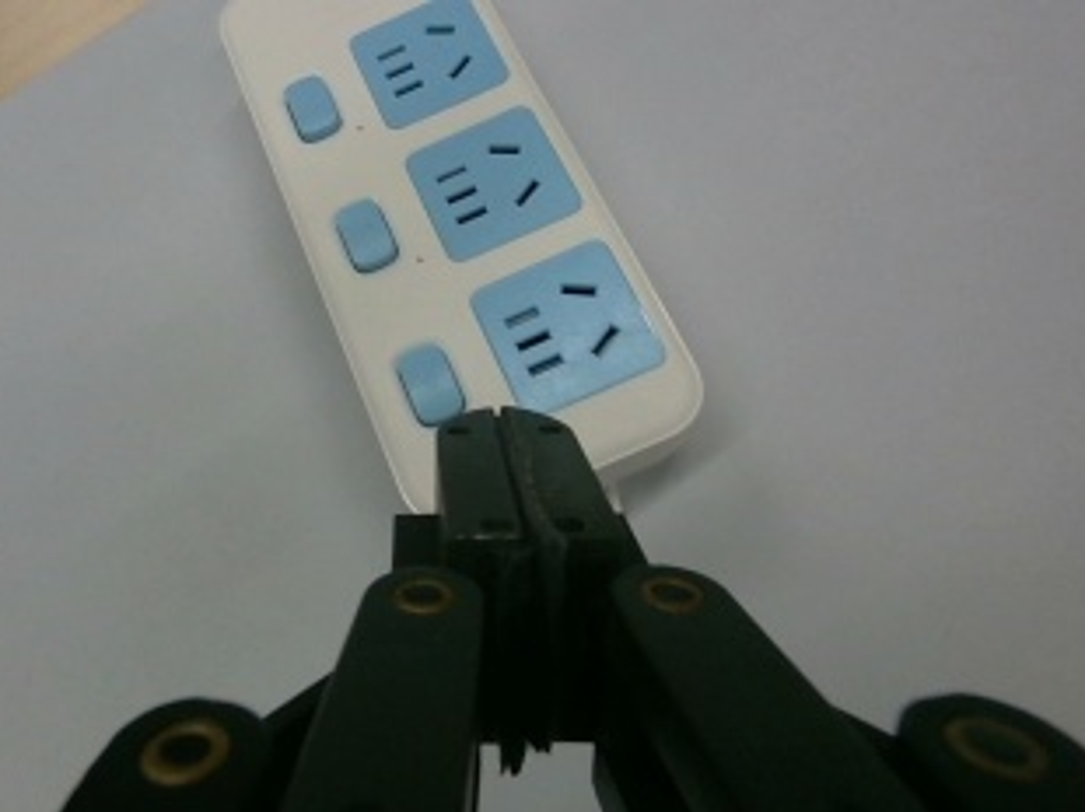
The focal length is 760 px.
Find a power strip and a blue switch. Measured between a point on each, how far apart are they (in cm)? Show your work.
Power strip: at (491, 302), depth ~ 17.5 cm
Blue switch: at (425, 369), depth ~ 17.2 cm
Offset across the image ~ 2.2 cm
Depth offset = 17.5 - 17.2 = 0.3 cm
Distance = sqrt(offset across the image**2 + depth offset**2) = sqrt(2.2**2 + 0.3**2) = 2.2 cm
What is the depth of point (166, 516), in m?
0.20
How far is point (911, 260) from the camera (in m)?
0.20
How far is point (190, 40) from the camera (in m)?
0.25
